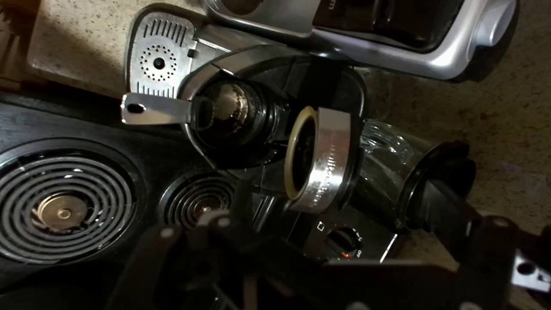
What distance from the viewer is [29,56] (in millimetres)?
431

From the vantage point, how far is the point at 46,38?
0.43 metres

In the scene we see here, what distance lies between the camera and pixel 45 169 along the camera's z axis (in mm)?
441

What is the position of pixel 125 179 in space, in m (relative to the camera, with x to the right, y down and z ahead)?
(-0.249, 0.040, 0.518)

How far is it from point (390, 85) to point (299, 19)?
0.39 m

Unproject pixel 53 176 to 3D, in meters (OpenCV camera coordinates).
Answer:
(-0.319, 0.030, 0.450)

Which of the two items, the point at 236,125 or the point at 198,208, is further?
the point at 198,208

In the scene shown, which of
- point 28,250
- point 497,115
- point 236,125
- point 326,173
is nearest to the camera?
point 326,173

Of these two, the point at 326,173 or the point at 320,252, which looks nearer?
the point at 326,173

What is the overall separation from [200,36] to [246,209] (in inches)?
18.32

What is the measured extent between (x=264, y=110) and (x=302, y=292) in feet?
0.80

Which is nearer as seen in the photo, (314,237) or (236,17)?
(236,17)

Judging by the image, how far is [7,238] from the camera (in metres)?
0.46

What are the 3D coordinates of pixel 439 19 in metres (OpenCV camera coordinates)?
(0.127, -0.107, 0.249)

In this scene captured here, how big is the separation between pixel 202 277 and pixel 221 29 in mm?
461

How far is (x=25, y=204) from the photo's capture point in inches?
17.56

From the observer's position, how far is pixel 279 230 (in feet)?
2.23

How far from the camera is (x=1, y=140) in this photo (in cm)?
40.3

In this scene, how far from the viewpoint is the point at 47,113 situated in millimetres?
419

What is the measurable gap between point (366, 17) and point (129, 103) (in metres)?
0.21

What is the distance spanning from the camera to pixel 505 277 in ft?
0.27

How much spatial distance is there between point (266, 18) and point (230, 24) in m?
0.06

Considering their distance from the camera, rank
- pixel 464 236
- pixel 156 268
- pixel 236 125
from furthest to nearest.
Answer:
pixel 236 125 > pixel 464 236 > pixel 156 268
